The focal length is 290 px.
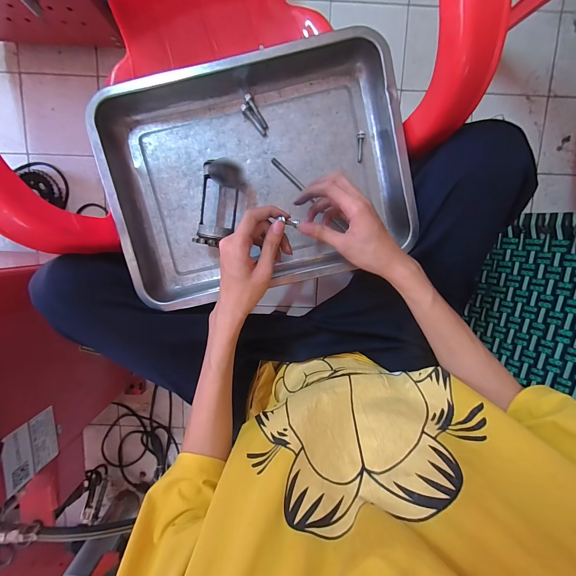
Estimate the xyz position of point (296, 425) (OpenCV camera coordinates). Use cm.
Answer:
(1.0, 15.7, 33.3)

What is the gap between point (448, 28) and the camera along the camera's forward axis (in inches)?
10.70

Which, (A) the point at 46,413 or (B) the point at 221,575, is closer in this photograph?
(B) the point at 221,575

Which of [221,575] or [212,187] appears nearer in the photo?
[221,575]

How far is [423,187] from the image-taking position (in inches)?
14.52

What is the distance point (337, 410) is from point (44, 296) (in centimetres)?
37.8

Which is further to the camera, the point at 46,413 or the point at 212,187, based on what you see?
the point at 46,413

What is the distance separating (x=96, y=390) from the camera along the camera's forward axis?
0.66 metres

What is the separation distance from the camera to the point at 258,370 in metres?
0.47

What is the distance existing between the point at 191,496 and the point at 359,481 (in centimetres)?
18.4

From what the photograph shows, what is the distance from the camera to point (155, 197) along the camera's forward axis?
42.4 cm

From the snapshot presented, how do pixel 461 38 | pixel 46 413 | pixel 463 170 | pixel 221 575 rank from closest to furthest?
1. pixel 221 575
2. pixel 461 38
3. pixel 463 170
4. pixel 46 413

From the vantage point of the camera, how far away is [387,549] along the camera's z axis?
200 mm

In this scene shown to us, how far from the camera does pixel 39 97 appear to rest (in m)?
0.78

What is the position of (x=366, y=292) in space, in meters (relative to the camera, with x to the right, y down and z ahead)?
(0.118, 0.008, 0.442)

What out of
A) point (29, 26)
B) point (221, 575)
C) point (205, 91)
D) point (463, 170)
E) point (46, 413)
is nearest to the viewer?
point (221, 575)

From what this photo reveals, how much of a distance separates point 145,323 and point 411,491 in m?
0.38

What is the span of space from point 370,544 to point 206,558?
13.0 cm

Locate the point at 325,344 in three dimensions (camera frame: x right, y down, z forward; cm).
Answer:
(6.0, 9.1, 46.7)

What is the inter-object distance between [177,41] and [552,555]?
0.67 meters

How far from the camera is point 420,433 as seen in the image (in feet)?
0.98

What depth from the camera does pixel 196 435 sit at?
34.0 centimetres

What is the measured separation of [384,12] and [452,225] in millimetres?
779
